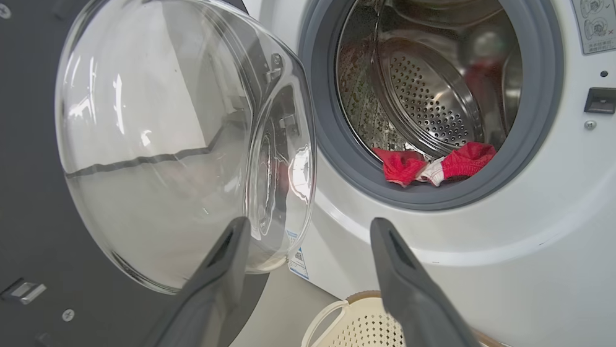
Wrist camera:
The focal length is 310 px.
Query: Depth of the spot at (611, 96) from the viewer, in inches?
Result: In camera coordinates, the spot at (611, 96) has a depth of 10.1 in.
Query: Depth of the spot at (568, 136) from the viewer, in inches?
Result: In camera coordinates, the spot at (568, 136) has a depth of 11.4 in.
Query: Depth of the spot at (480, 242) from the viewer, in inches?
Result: In camera coordinates, the spot at (480, 242) has a depth of 15.5 in.
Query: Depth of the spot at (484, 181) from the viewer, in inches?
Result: In camera coordinates, the spot at (484, 181) has a depth of 14.2 in.
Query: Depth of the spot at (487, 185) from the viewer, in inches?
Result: In camera coordinates, the spot at (487, 185) has a depth of 14.1 in.
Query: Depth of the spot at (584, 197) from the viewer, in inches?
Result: In camera coordinates, the spot at (584, 197) has a depth of 11.6 in.
